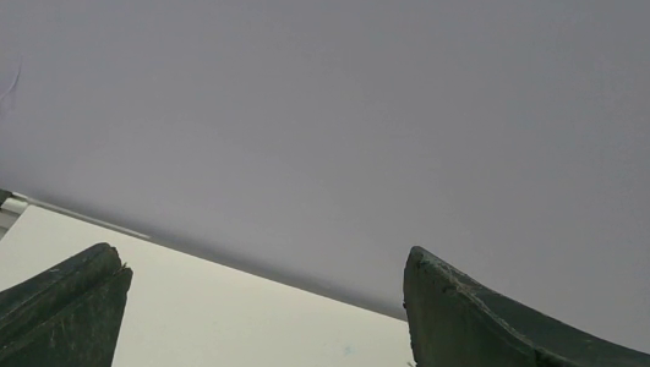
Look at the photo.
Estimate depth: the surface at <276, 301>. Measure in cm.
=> 66.9 cm.
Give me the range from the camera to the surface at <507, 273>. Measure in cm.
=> 66.7 cm.
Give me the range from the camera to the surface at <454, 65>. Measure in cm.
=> 51.1 cm.
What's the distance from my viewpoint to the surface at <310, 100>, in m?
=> 0.544 m.
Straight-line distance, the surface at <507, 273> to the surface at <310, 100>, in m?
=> 0.330 m.
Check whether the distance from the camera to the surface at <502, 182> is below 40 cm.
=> No.
